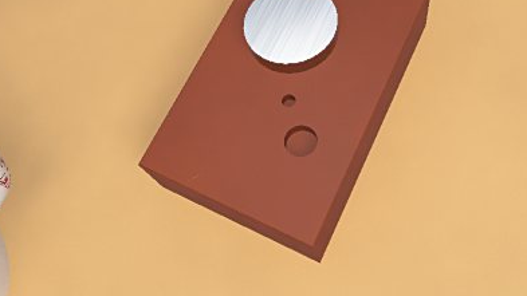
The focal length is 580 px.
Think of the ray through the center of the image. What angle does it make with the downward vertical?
22 degrees

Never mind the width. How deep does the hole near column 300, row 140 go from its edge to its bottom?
0.006 m

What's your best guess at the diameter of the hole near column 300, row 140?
0.013 m

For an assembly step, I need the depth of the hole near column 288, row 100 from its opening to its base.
0.005 m

